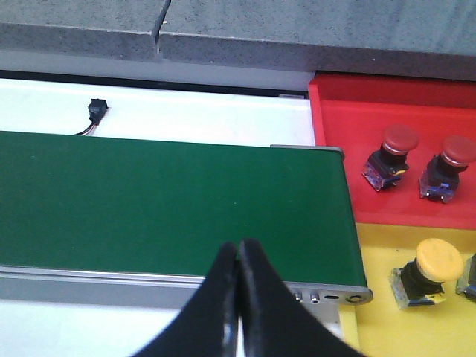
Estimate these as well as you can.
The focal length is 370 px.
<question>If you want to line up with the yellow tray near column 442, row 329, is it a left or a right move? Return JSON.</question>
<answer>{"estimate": "right"}</answer>
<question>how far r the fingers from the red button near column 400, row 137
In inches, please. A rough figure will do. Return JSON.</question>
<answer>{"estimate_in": 13}</answer>
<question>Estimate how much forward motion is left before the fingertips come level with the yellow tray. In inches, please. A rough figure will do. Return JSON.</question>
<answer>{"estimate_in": 7}</answer>
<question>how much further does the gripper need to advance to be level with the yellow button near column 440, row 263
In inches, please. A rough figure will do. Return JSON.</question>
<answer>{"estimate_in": 6}</answer>
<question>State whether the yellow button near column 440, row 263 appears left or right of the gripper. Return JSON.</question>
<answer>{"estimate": "right"}</answer>
